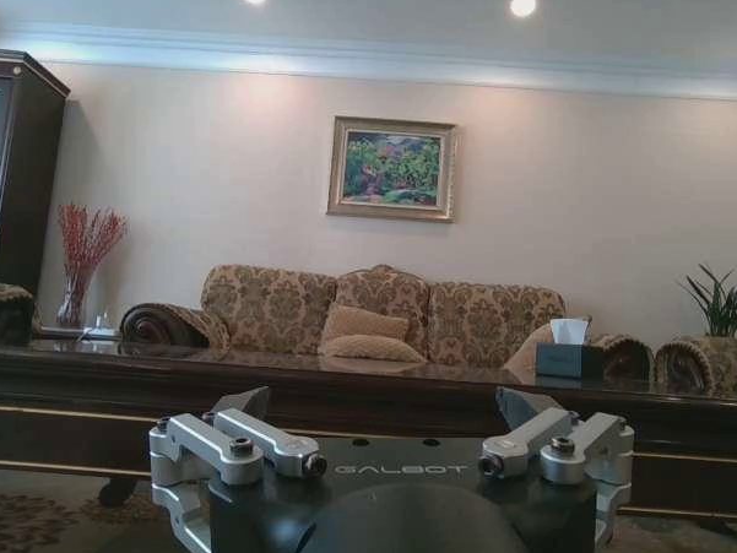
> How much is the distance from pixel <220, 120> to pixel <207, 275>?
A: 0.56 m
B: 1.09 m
B
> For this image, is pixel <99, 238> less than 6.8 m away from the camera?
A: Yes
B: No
A
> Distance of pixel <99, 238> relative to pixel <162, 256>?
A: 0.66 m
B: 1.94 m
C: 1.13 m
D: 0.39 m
D
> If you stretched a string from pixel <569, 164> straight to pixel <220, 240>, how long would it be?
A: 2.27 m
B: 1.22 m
A
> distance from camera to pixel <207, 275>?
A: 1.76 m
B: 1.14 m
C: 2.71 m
C
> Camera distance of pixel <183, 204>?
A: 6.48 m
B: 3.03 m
B
